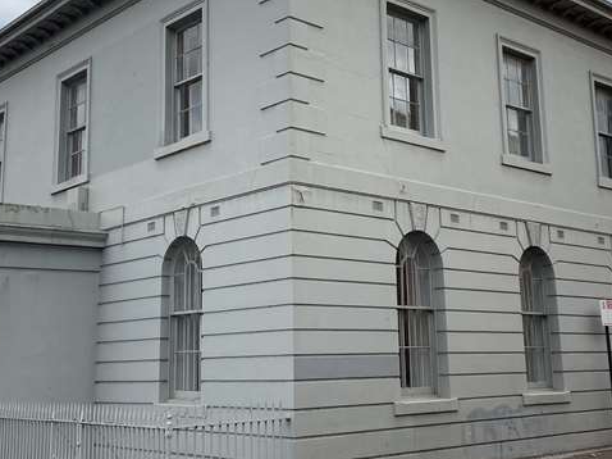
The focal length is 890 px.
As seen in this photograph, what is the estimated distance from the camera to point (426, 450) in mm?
13029

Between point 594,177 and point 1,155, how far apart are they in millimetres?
12420

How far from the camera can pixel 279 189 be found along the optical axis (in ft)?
39.6

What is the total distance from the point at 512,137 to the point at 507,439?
213 inches

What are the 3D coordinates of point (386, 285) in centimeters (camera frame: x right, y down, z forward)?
(117, 81, 1304)

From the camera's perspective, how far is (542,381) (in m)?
15.7

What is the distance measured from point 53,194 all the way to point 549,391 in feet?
32.5

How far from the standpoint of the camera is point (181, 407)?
43.5 ft

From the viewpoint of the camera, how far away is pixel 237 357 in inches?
490

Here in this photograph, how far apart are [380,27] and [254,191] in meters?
3.46

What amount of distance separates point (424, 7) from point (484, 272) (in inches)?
177

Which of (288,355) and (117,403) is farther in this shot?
(117,403)

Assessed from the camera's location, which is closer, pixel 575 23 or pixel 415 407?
pixel 415 407

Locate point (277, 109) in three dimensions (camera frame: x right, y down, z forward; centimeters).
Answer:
(-40, -168, 1239)

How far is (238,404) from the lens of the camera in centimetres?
1233

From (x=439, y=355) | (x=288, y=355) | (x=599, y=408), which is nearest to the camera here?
(x=288, y=355)

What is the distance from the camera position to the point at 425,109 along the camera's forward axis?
14.5 metres

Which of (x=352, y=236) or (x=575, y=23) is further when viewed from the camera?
(x=575, y=23)

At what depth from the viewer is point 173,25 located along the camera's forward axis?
48.5 ft

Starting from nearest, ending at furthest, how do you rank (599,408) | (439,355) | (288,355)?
(288,355), (439,355), (599,408)

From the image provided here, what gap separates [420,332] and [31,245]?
6.43 metres

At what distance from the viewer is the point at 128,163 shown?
15.3 m

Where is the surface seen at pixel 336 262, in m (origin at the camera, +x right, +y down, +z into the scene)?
(0.42, 0.45, 12.35)
